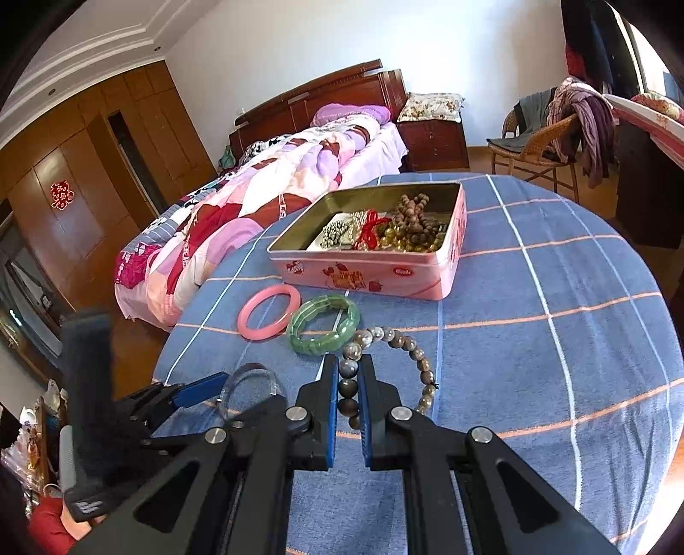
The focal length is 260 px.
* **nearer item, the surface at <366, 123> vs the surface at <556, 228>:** The surface at <556, 228>
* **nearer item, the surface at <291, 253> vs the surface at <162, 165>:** The surface at <291, 253>
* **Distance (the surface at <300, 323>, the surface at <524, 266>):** 21.4 cm
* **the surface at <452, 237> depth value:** 20.5 cm
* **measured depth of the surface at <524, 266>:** 20.0 cm
